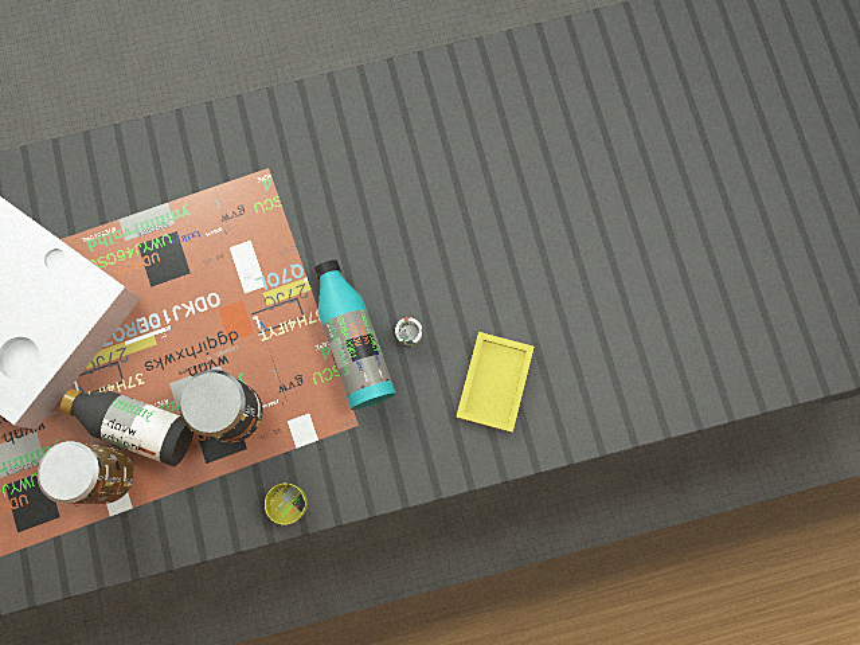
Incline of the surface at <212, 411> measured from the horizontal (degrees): 0 degrees
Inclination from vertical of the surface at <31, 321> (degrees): 90 degrees
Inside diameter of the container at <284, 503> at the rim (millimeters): 45mm
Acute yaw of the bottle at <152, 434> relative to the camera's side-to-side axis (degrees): 20 degrees
